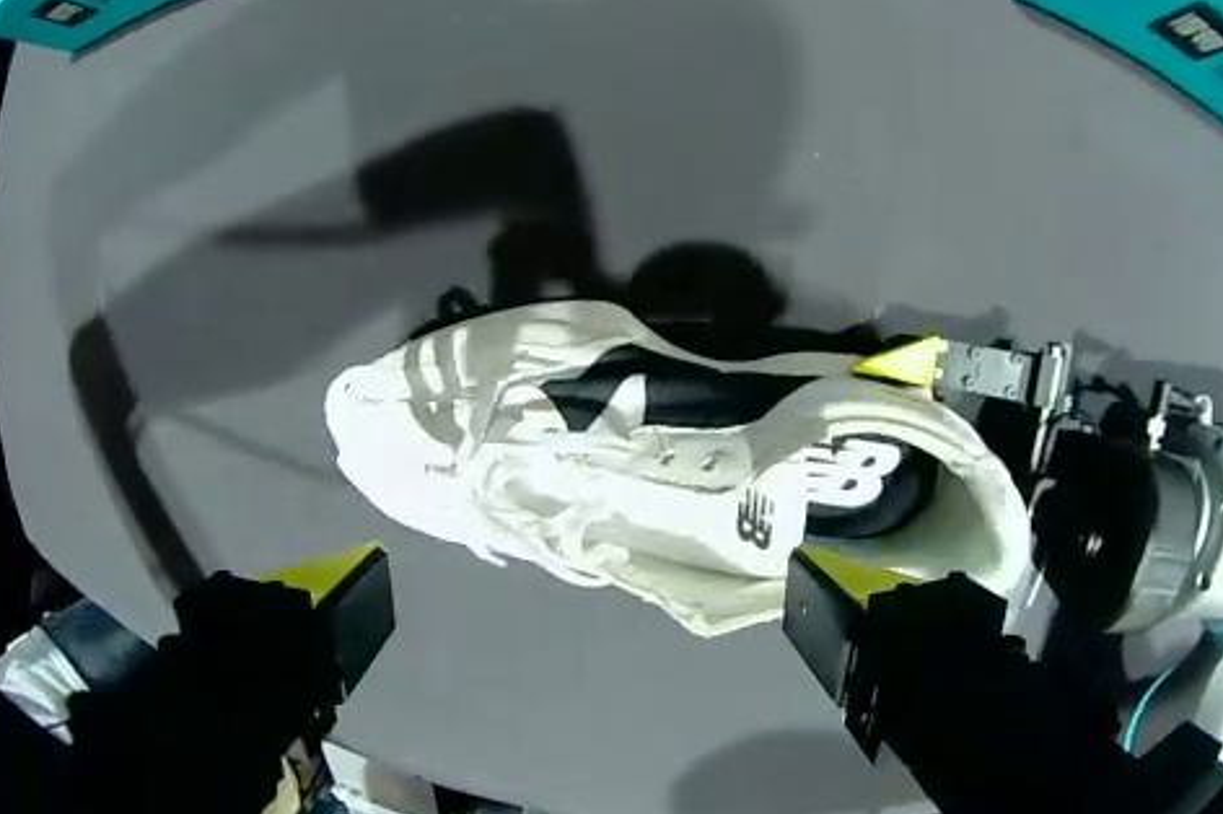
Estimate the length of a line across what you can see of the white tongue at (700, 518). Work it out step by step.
Real span ≈ 6.4 cm
Opposite edges: (612, 518), (804, 518)
Apparent span = 804 - 612 = 192 px
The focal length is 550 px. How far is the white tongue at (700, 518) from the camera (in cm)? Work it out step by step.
Depth = focal length * real span / apparent span = 550 * 6.4 / 192 = 18.3 cm
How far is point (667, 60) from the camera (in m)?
0.232
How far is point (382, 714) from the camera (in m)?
0.328
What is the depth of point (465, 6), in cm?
23.6
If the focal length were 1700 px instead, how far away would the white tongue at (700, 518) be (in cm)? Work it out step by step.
Depth = focal length * real span / apparent span = 1700 * 6.4 / 192 = 56.7 cm
